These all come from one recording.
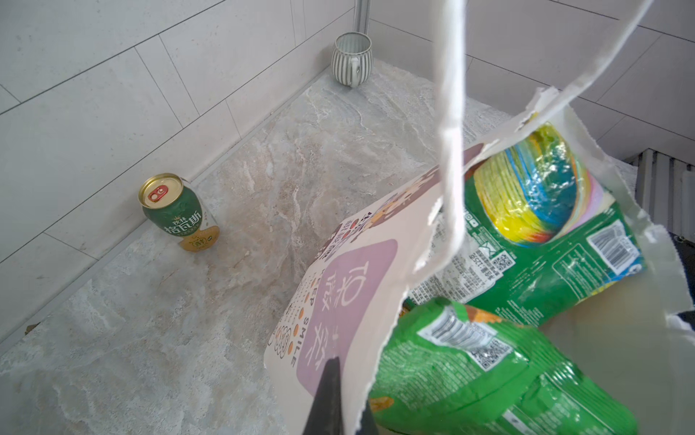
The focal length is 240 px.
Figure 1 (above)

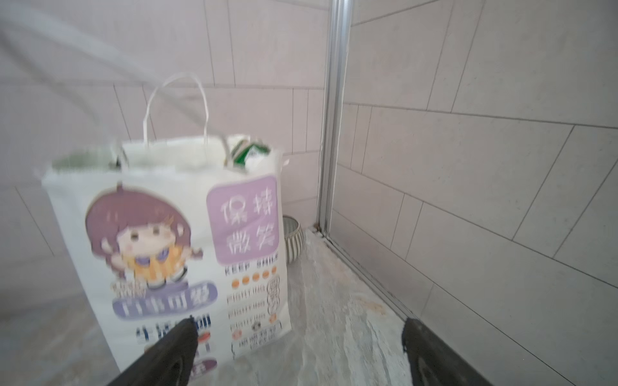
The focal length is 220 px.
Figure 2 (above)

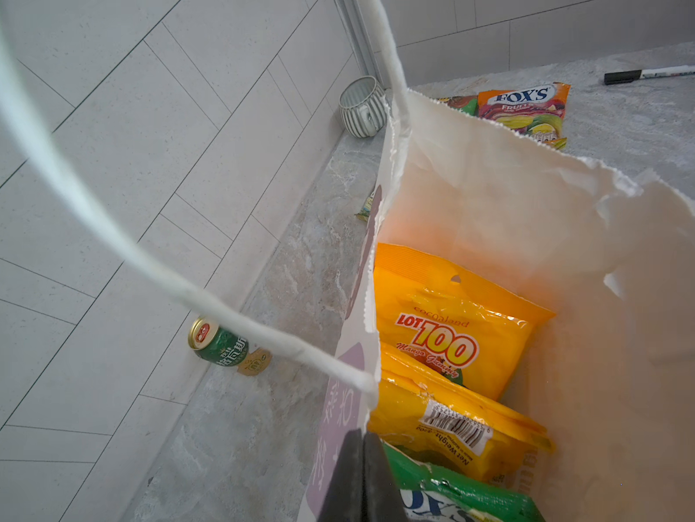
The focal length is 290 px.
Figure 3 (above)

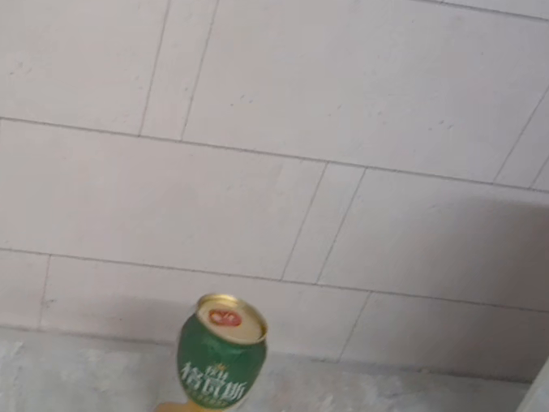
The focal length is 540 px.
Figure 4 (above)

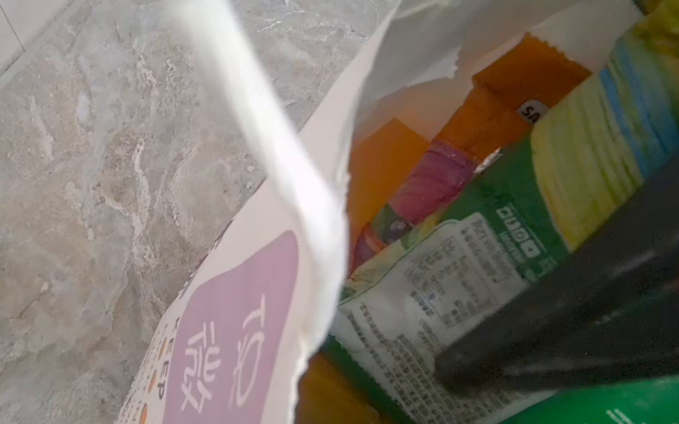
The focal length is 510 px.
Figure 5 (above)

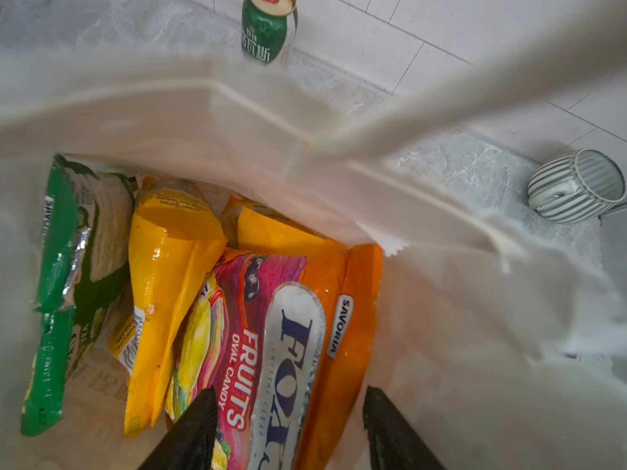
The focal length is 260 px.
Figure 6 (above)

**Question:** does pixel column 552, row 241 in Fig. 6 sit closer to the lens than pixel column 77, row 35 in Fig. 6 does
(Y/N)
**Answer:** N

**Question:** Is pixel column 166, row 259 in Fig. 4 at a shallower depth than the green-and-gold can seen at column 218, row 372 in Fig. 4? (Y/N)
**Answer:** N

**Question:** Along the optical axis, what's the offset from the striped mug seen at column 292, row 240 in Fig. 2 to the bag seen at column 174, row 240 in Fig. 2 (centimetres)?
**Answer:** -24.3 cm

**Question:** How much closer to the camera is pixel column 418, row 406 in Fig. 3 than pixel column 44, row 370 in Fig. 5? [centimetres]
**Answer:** 14.5 cm

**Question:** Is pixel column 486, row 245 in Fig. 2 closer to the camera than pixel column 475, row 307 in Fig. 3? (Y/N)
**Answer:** N

